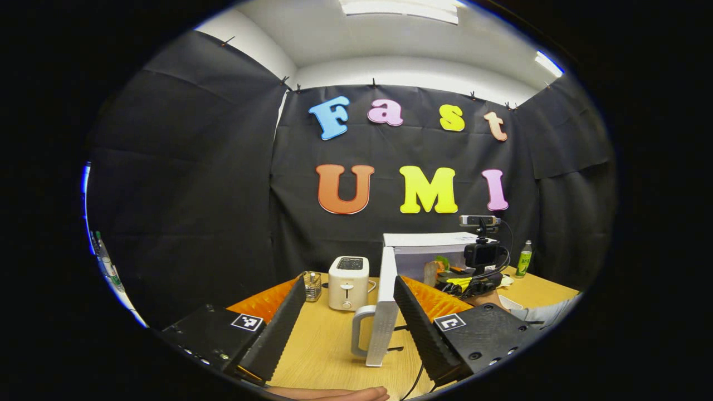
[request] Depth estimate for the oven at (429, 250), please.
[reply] 46.7 cm.
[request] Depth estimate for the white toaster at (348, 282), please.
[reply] 45.8 cm.
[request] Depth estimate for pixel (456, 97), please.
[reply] 92.7 cm.
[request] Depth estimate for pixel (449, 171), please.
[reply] 89.8 cm.
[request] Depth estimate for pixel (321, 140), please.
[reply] 96.7 cm.
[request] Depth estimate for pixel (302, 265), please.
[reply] 89.4 cm.
